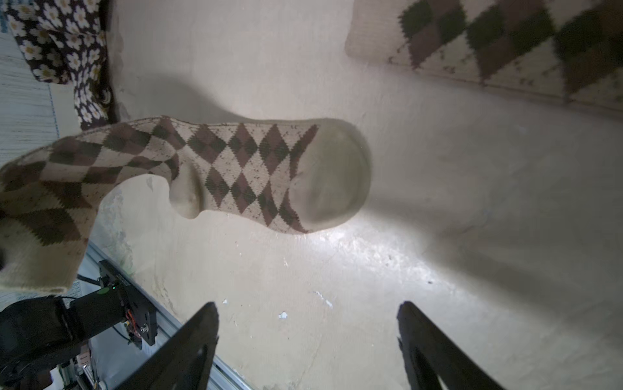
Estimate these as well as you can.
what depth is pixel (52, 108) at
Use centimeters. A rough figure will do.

49

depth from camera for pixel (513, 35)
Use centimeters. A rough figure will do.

9

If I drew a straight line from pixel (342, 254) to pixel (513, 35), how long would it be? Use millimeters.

130

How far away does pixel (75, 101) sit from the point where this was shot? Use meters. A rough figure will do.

0.30

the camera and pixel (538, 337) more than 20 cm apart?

no

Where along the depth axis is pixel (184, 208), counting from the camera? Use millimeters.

213

